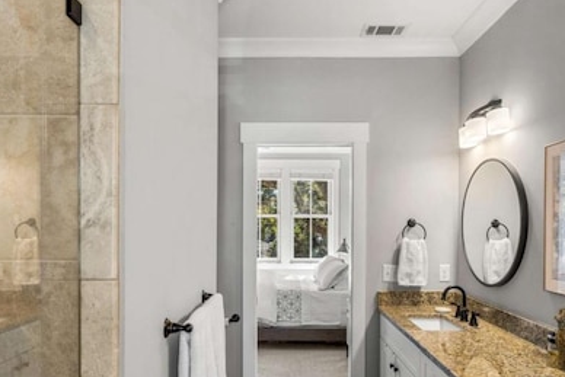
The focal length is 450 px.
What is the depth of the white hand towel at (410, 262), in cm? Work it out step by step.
Endpoints: (415, 238), (411, 287)
Real span: about 32.9 cm
Span in pixels = sqrt((415 - 411)^2 + (287 - 238)^2) = 49 px
Distance = focal length * real span / span in pixels = 450 * 32.9 / 49 = 302.1 cm
